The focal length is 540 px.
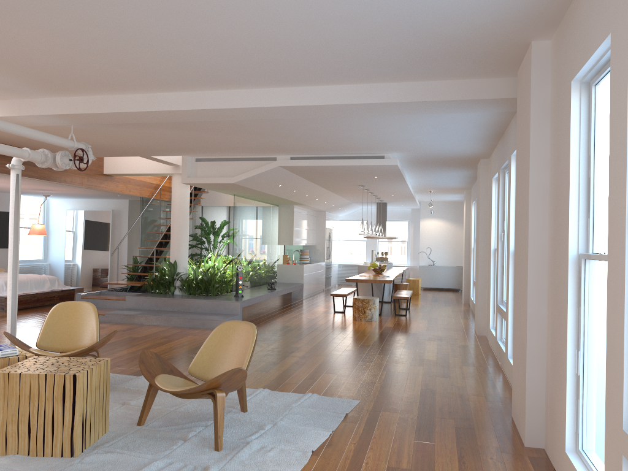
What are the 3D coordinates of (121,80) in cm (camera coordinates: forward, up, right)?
(490, 140, -173)

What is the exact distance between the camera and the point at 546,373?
3.70m

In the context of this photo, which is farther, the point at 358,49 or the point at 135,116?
the point at 135,116

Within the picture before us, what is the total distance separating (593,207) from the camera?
3058mm

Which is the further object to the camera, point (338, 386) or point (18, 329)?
point (18, 329)

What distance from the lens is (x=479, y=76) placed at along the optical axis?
15.1 ft

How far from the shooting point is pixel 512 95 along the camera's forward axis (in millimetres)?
4585

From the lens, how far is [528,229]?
375cm

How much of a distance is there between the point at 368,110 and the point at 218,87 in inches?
56.1

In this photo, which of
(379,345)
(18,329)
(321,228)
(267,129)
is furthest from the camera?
(321,228)

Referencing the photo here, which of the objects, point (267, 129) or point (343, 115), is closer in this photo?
point (343, 115)

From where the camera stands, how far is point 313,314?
1036 cm

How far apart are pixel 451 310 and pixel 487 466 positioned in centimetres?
834

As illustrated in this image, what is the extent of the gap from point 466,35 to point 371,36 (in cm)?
64

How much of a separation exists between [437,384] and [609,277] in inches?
128

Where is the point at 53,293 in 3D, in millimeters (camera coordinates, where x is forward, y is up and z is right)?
(10847, -1156, -5204)

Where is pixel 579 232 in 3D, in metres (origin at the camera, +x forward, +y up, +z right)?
(3.10, 0.02, 1.52)

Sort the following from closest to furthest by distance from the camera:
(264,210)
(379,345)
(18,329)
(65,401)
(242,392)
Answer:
(65,401) < (242,392) < (379,345) < (18,329) < (264,210)

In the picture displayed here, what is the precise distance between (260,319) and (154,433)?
5691mm

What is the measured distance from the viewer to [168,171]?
995 centimetres

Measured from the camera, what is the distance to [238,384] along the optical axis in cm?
379

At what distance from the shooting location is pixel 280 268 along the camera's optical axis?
13.3 meters

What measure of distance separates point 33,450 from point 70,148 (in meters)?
3.77
